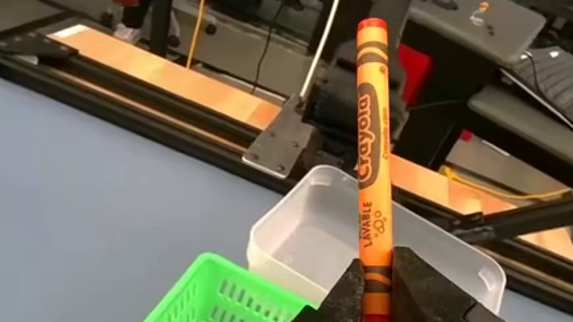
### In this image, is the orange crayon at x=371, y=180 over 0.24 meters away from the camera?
no

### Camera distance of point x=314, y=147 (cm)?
42.8 centimeters

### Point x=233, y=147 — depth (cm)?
46.3 centimeters

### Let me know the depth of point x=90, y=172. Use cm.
39.9 centimeters

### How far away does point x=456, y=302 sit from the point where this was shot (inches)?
2.8 inches

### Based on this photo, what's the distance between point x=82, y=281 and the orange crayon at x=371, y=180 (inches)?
10.9 inches

